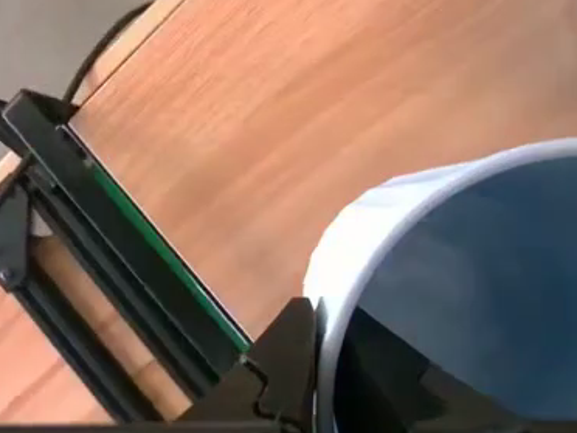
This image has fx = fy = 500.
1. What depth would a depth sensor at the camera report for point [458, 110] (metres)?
~0.165 m.
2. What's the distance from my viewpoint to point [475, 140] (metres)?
~0.164 m.
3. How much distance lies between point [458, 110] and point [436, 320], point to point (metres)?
~0.067 m.
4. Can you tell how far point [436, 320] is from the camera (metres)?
~0.154 m.
